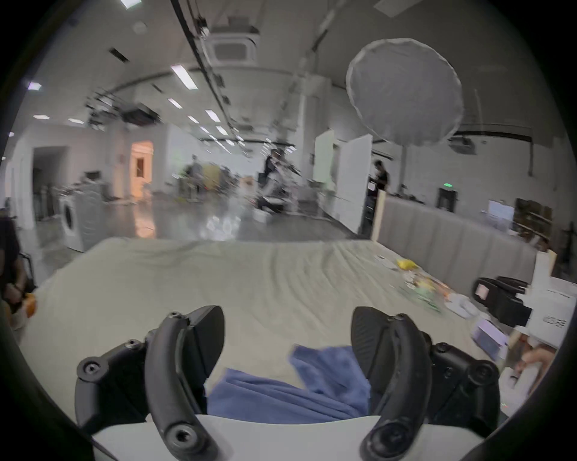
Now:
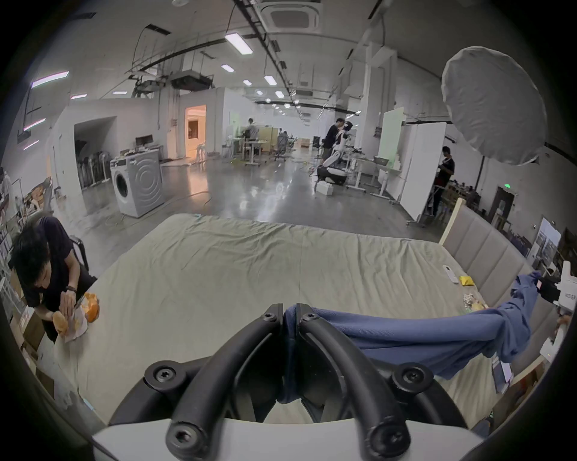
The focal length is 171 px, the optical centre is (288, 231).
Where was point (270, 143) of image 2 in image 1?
[212, 179]
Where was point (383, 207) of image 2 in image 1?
[324, 228]
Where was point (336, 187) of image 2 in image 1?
[275, 215]
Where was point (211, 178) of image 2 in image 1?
[155, 216]
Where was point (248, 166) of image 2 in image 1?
[192, 203]
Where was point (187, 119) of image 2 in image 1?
[134, 156]
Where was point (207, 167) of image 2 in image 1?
[152, 206]
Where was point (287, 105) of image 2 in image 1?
[230, 142]
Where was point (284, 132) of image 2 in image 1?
[226, 168]
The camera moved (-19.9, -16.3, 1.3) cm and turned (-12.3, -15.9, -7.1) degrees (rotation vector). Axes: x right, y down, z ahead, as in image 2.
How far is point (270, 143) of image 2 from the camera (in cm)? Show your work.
Match in image 1: (212, 179)
Lens distortion: too large to triangulate
Depth by eye ≈ 585.8 cm
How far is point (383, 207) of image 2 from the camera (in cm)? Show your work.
Match in image 1: (324, 228)
Lens distortion: too large to triangulate
Depth by eye ≈ 294.5 cm
